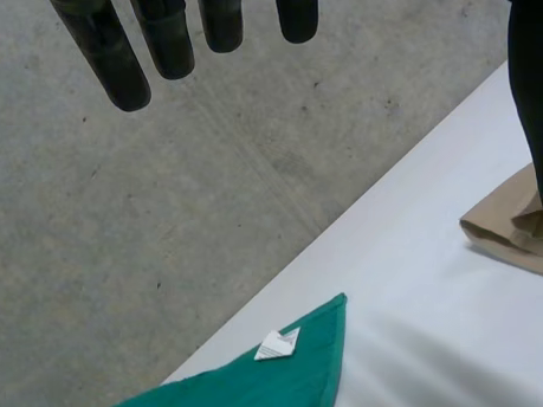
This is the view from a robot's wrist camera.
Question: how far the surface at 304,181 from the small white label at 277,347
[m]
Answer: around 0.303 m

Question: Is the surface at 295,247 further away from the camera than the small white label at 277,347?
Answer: yep

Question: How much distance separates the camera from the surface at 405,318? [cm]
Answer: around 33.8 cm

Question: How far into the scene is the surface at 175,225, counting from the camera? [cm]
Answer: around 62.6 cm

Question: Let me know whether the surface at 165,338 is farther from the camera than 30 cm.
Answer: yep

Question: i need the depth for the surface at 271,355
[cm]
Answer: around 40.9 cm

